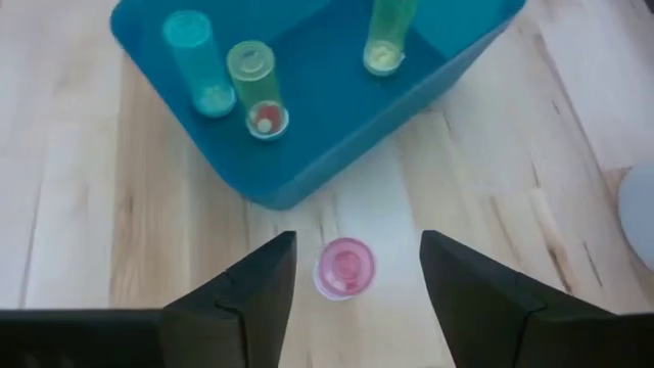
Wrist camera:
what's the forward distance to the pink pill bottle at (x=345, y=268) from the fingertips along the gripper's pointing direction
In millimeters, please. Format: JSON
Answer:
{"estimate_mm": 12}
